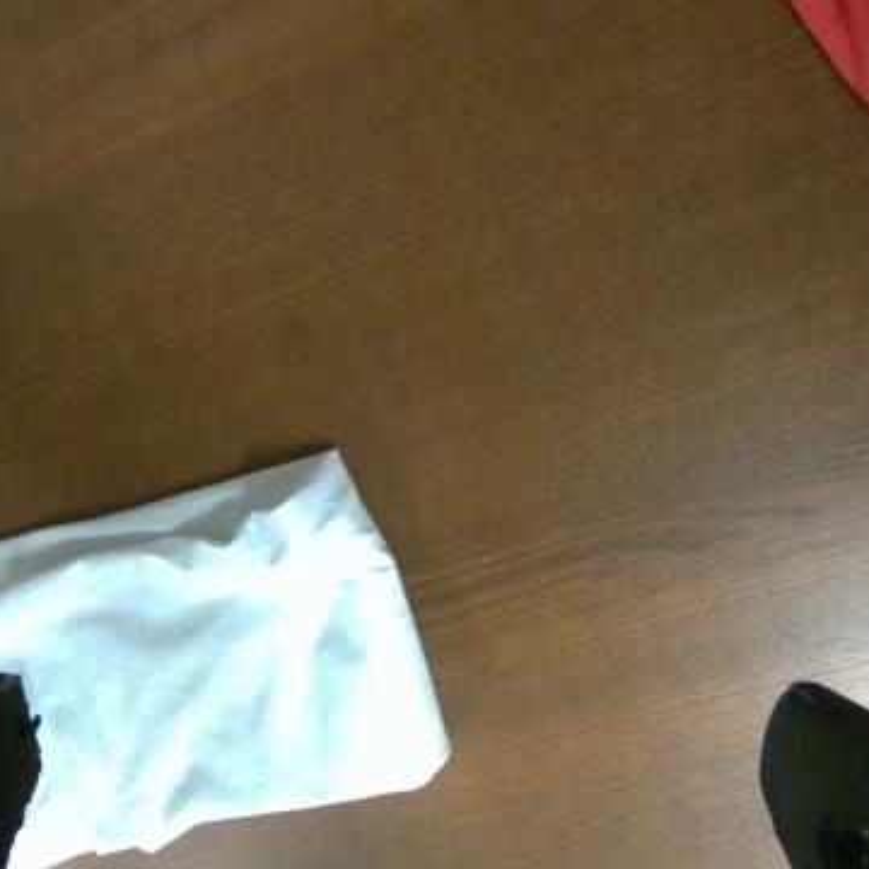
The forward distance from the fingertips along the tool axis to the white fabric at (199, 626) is 258 millimeters.
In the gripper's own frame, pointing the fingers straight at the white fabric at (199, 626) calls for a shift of 106 millimeters to the left and 192 millimeters down.
